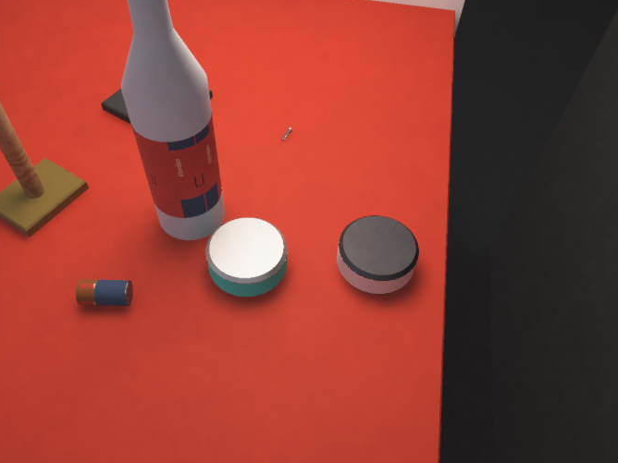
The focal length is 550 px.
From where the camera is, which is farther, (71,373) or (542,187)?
(542,187)

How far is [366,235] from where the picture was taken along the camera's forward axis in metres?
0.591

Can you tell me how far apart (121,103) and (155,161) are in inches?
10.04

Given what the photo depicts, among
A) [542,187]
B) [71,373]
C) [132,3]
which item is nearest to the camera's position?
[132,3]

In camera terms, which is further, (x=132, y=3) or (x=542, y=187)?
(x=542, y=187)

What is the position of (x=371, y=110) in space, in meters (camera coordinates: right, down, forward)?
(0.085, -0.166, 0.766)

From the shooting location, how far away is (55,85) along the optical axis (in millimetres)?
774

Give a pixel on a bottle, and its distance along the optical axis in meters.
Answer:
(170, 114), 0.478 meters

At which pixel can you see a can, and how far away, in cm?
(376, 254), 57.6 cm

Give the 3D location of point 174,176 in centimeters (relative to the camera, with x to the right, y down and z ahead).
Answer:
(-13.1, -5.4, 53.7)

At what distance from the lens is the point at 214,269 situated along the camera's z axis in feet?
1.839

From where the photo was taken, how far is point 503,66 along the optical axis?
1917 millimetres

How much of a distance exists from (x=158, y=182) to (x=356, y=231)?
0.692ft

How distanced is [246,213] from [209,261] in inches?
3.99

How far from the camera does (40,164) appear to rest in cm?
66.3

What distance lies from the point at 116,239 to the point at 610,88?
76.6 cm

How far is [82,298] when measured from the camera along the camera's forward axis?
21.59 inches

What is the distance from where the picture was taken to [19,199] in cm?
62.9

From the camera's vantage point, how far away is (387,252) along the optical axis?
57.8cm

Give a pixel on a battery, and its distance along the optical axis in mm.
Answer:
(104, 292), 548 mm
